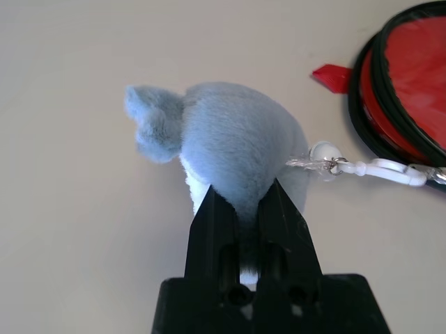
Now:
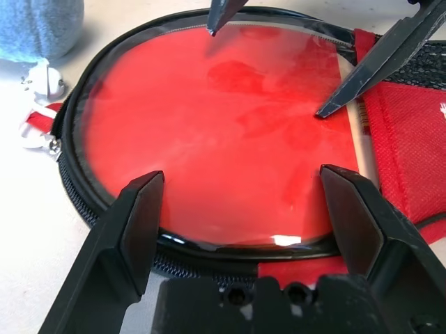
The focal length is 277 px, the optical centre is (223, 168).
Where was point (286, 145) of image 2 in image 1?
out of view
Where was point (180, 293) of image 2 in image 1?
on the gripper
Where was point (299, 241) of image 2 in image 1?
out of view
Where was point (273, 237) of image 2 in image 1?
out of view
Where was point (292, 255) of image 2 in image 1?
out of view
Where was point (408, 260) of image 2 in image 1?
on the gripper
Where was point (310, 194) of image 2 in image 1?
out of view
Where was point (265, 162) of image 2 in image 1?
out of view
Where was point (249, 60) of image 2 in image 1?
out of view
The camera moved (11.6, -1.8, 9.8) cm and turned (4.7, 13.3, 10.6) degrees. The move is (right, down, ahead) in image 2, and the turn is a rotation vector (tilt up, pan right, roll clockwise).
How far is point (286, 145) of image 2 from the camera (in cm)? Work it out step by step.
Same point in image 1: out of view, so can't triangulate
Estimated depth ≈ 13.7 cm
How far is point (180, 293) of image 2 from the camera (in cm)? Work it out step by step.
Same point in image 1: it moves with the camera, so can't triangulate
Estimated depth ≈ 6.1 cm
